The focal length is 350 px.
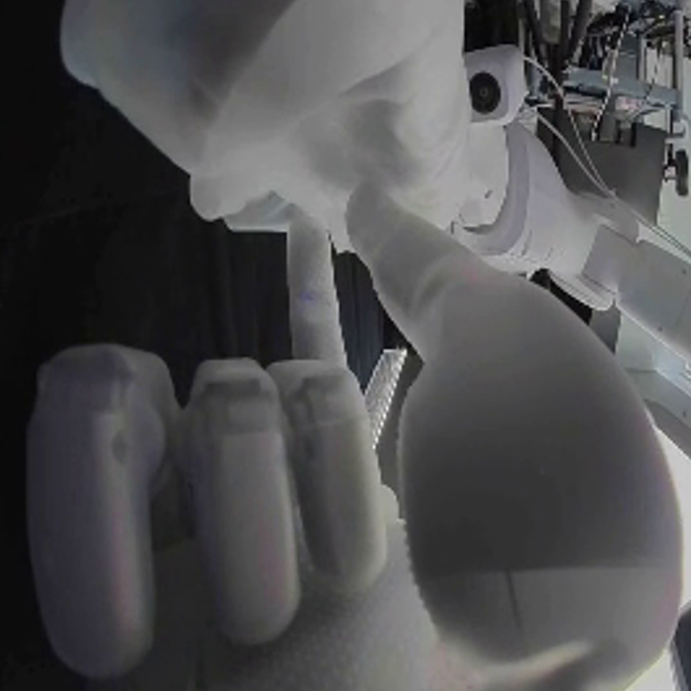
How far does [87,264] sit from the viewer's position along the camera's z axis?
1.824 feet

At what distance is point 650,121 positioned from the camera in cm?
97.1

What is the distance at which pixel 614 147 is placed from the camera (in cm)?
109.6

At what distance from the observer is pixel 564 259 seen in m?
0.342

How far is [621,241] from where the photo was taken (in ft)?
1.119

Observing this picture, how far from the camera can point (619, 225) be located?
13.31 inches

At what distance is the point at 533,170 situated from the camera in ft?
0.864

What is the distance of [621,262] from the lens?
1.134 feet

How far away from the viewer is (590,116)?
1110 millimetres
